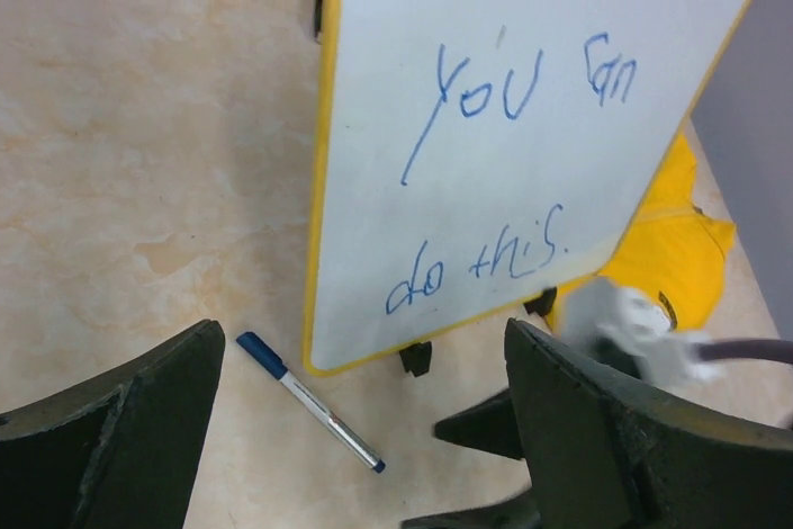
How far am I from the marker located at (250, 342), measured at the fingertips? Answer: 20.7 cm
